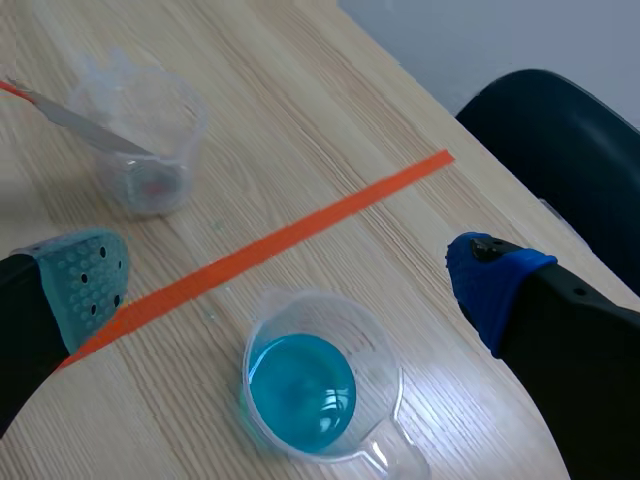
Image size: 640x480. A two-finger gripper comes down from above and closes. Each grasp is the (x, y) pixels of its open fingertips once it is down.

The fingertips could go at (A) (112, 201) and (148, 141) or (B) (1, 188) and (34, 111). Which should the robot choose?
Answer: A

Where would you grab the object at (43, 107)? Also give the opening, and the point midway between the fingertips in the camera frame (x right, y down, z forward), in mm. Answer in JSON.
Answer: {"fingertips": [[163, 151], [217, 169]], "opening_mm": 48, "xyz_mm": [-116, -67, 336]}

